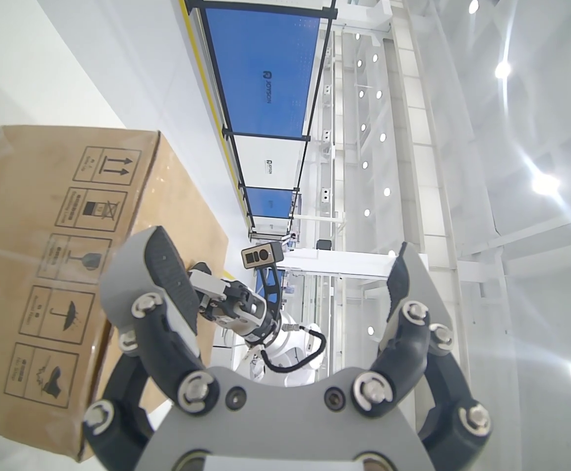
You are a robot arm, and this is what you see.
Query: The spot at (423, 456) or the spot at (140, 191), which one's closer?
Result: spot at (423, 456)
Query: Work out how far the box near (63, 249) is from the spot at (250, 182). (in metres) A rough figure will do. Leave out the unit.
Result: 4.21
Query: What distance separates the spot at (456, 409) from the spot at (168, 87) in metres? A rough figure will do. Leave out the unit.
Result: 2.14
Query: Tell me how much more distant the spot at (264, 15) is than the spot at (456, 409). (in metres) A rough figure will do. Leave out the unit.
Result: 1.74
Query: What's the distance from my viewpoint to the box near (63, 249) in metres? A rough figure will do. Leave out the unit.
Result: 0.16
Query: depth check: the spot at (250, 182) beyond the spot at (104, 155)? Answer yes or no.
Result: yes
